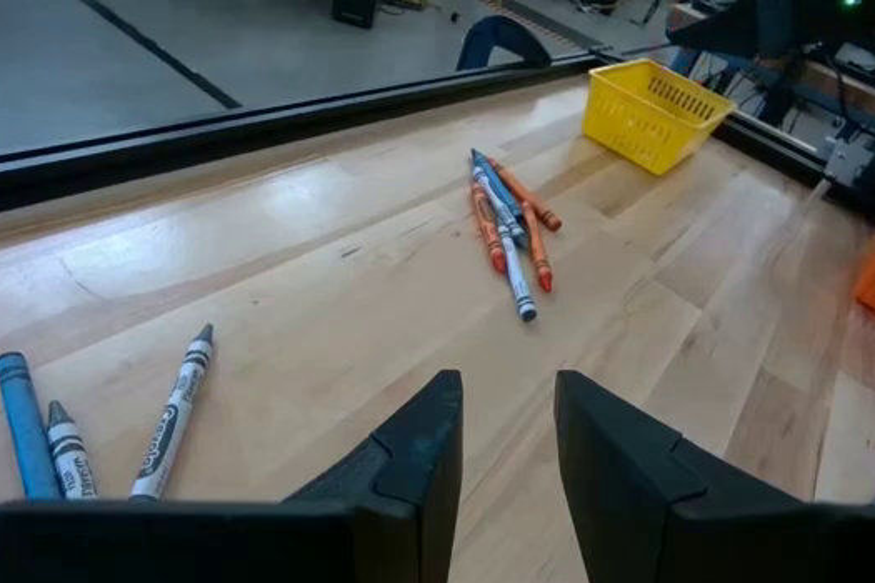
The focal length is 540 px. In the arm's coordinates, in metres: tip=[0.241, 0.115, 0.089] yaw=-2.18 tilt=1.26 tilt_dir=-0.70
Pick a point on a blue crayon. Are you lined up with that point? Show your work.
Blue crayon: at (12, 367)
Spot straight below the gripper: below the image
Error right in the image ≈ -0.148 m
Error up in the image ≈ 0.058 m
Image right, in the arm's axes = (cos(yaw), sin(yaw)) = (cos(-2.18), sin(-2.18)) = (-0.572, -0.820)
Image up, in the arm's axes = (-sin(yaw), cos(yaw)) = (0.820, -0.572)
Move = error right × image right + error up × image up = -0.148 × (-0.572, -0.820) + 0.058 × (0.820, -0.572) = (0.132, 0.088) m
Goal = tip + move = (0.241, 0.115) + (0.132, 0.088) = (0.373, 0.203) m
Distance to move = √(0.132² + 0.088²) = 0.159 m
Lined up (within 0.02 m)? 0.159 ≥ 0.02, so no
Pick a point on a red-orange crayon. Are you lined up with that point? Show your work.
Red-orange crayon: at (482, 210)
Spot straight below the gripper: below the image
Error right in the image ≈ 0.026 m
Error up in the image ≈ 0.245 m
Image right, in the arm's axes = (cos(yaw), sin(yaw)) = (cos(-2.18), sin(-2.18)) = (-0.572, -0.820)
Image up, in the arm's axes = (-sin(yaw), cos(yaw)) = (0.820, -0.572)
Move = error right × image right + error up × image up = 0.026 × (-0.572, -0.820) + 0.245 × (0.820, -0.572) = (0.186, -0.161) m
Goal = tip + move = (0.241, 0.115) + (0.186, -0.161) = (0.427, -0.046) m
Distance to move = √(0.186² + (-0.161)²) = 0.246 m
Lined up (within 0.02 m)? 0.246 ≥ 0.02, so no
